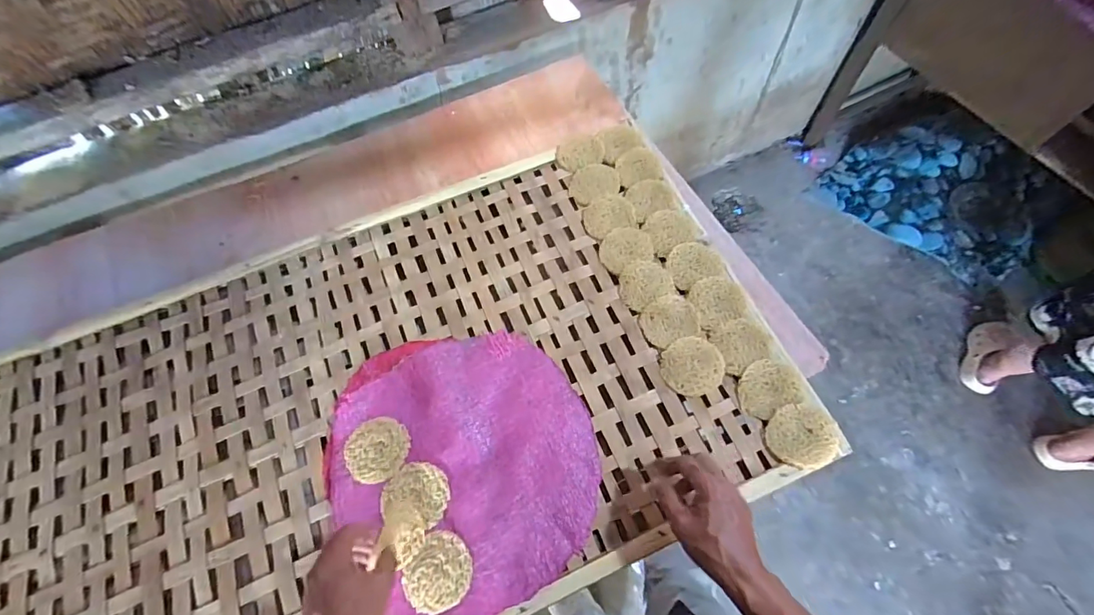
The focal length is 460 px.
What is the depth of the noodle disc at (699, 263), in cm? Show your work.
Edge pixels: (668, 272), (717, 252)
Physical size ≈ 7.8 cm
Size in the image = √((717 - 668)² + (272 - 252)²) = 53 px
Depth = focal length · physical size / size in the image = 460 · 7.8 / 53 = 67.7 cm
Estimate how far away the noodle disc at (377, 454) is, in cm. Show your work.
Edge pixels: (342, 450), (410, 450)
Physical size ≈ 8.7 cm
Size in the image = 410 - 342 = 68 px
Depth = focal length · physical size / size in the image = 460 · 8.7 / 68 = 58.9 cm
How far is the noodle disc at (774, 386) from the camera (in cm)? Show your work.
Edge pixels: (739, 402), (795, 372)
Physical size ≈ 8.4 cm
Size in the image = √((795 - 739)² + (402 - 372)²) = 64 px
Depth = focal length · physical size / size in the image = 460 · 8.4 / 64 = 60.4 cm
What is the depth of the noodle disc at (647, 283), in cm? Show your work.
Edge pixels: (620, 296), (668, 271)
Physical size ≈ 8.0 cm
Size in the image = √((668 - 620)² + (296 - 271)²) = 54 px
Depth = focal length · physical size / size in the image = 460 · 8.0 / 54 = 68.1 cm
